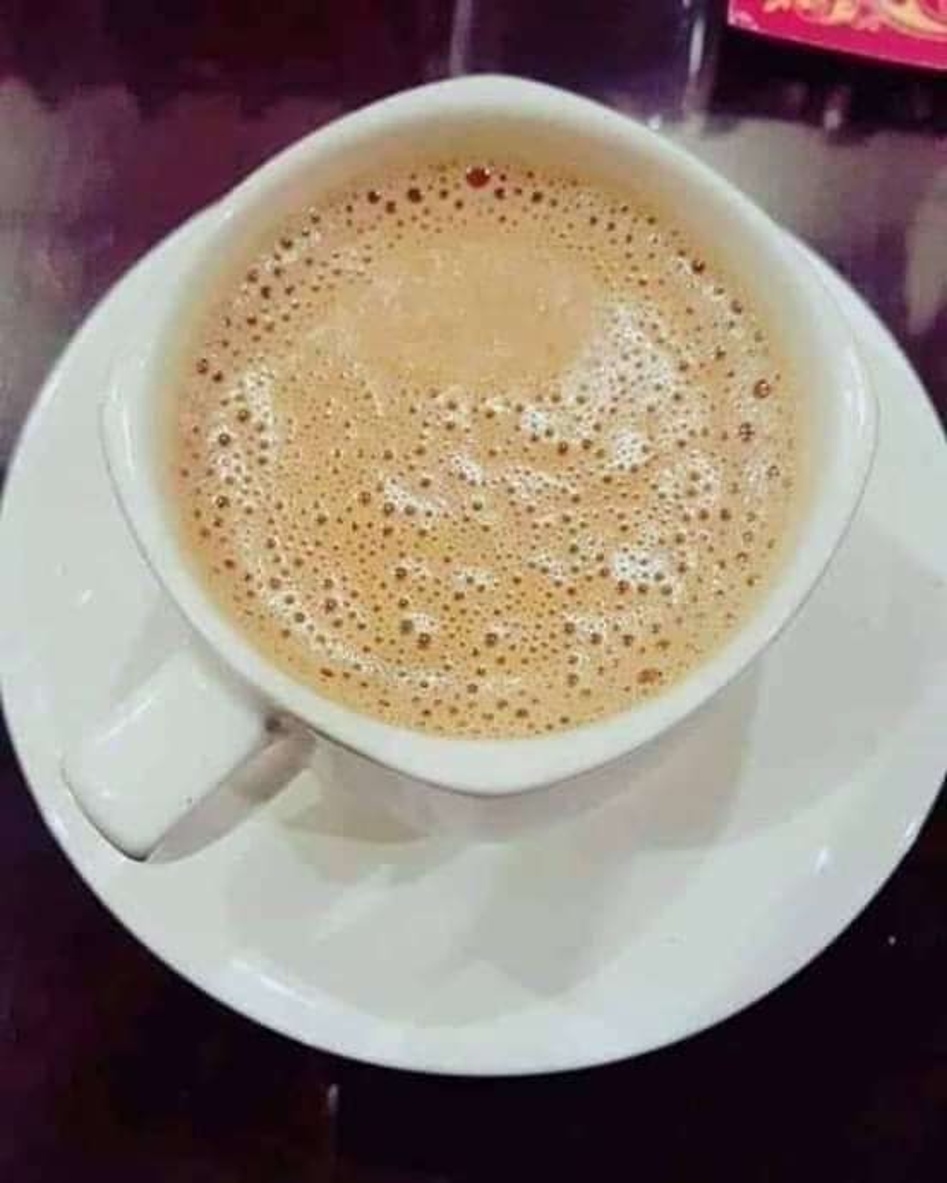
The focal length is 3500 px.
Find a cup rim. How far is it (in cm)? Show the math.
Pixel: (450, 748)
Edges: (182, 611), (834, 309)
Size in pixels = sqrt((834 - 182)**2 + (611 - 309)**2) = 719 px
Actual size ~ 8.8 cm
Distance = focal length * actual size / size in pixels = 3500 * 8.8 / 719 = 42.8 cm
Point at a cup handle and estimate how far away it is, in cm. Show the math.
Pixel: (163, 753)
Edges: (90, 820), (235, 684)
Size in pixels = sqrt((235 - 90)**2 + (820 - 684)**2) = 199 px
Actual size ~ 2.3 cm
Distance = focal length * actual size / size in pixels = 3500 * 2.3 / 199 = 40.5 cm
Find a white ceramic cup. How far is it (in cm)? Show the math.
Pixel: (249, 686)
Edges: (84, 803), (736, 192)
Size in pixels = sqrt((736 - 84)**2 + (803 - 192)**2) = 894 px
Actual size ~ 11.0 cm
Distance = focal length * actual size / size in pixels = 3500 * 11.0 / 894 = 43.1 cm
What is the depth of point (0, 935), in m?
0.479
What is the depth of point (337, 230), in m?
0.453
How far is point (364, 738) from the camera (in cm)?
41.9
